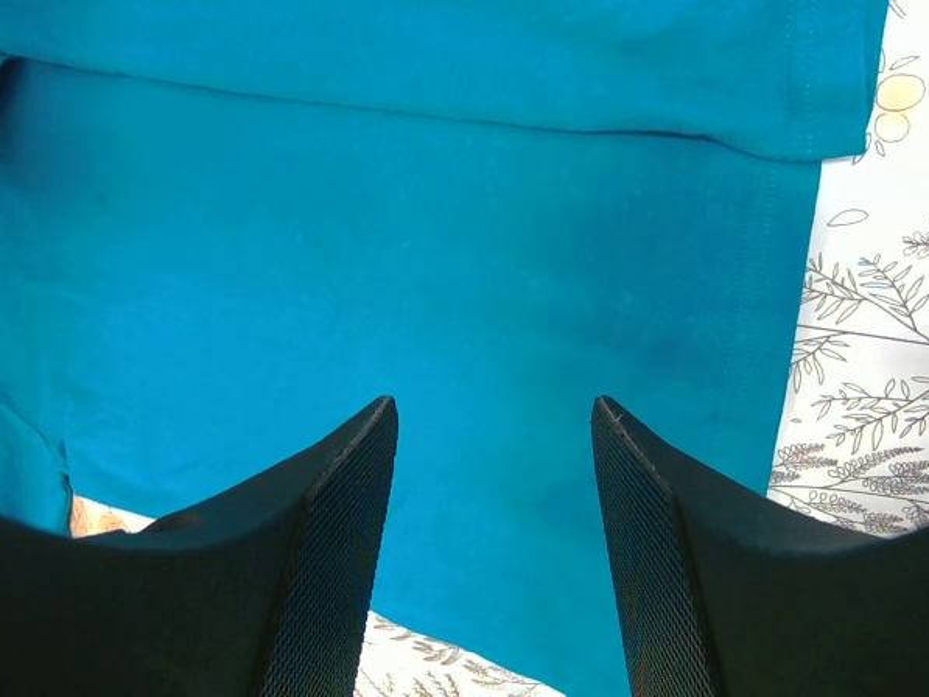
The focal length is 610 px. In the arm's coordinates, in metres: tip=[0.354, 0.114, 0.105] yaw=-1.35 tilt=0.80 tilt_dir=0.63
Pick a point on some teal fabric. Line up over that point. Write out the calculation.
Teal fabric: pixel (495, 190)
Going straight down, the gripper lands at: (587, 347)
Error right in the picture: about -0.038 m
Error up in the picture: about 0.060 m
Picture right, in the arm's axes = (cos(yaw), sin(yaw)) = (cos(-1.35), sin(-1.35)) = (0.219, -0.976)
Picture up, in the arm's axes = (-sin(yaw), cos(yaw)) = (0.976, 0.219)
Move = error right * picture right + error up * picture up = -0.038 * (0.219, -0.976) + 0.060 * (0.976, 0.219) = (0.050, 0.050) m
New position = tip + move = (0.354, 0.114) + (0.050, 0.050) = (0.404, 0.164) m
Length of the move = sqrt(0.050^2 + 0.050^2) = 0.071 m
Already lined up (within 0.02 m)? 0.071 >= 0.02, so no
